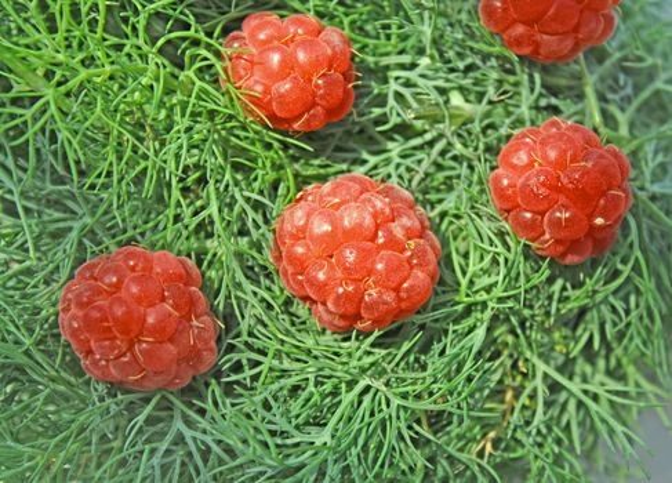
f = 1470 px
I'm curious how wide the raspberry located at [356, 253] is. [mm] 19 millimetres
